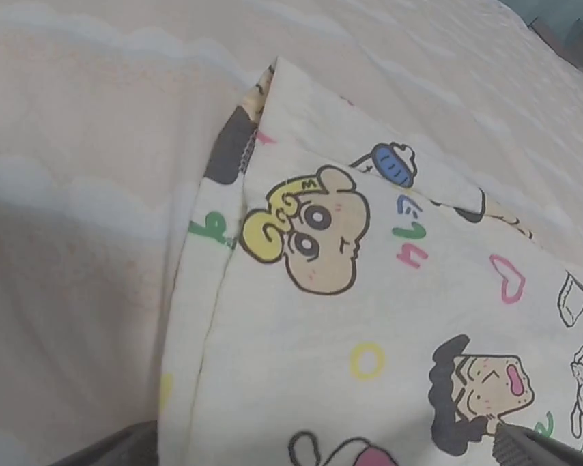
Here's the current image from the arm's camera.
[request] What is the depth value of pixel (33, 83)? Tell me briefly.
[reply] Roughly 10.5 cm.
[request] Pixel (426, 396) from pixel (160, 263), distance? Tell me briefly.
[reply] About 9.1 cm.
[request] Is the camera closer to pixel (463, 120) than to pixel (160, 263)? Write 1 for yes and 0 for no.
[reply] 0
